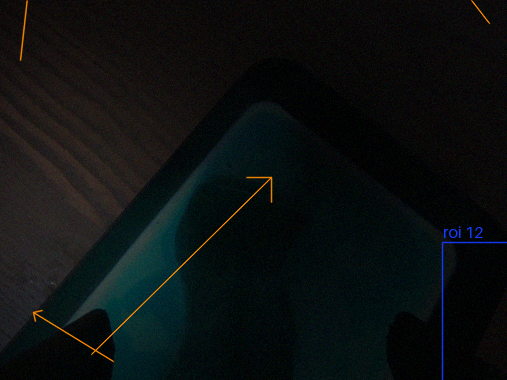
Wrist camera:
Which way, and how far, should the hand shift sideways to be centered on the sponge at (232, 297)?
Left 0.3 inches
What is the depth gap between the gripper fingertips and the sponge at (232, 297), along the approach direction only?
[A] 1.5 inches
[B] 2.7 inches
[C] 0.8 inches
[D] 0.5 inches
B
